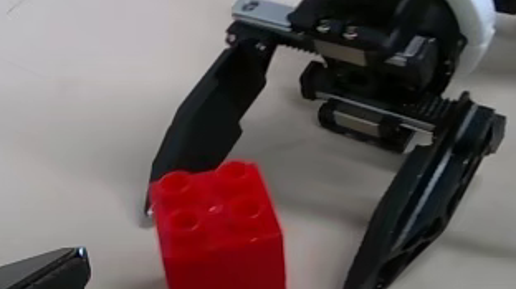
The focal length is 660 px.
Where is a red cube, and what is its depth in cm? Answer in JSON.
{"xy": [215, 215], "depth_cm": 16.1}
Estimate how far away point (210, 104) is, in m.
0.223
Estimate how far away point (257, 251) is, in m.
0.157
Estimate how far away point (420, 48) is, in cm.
19.0
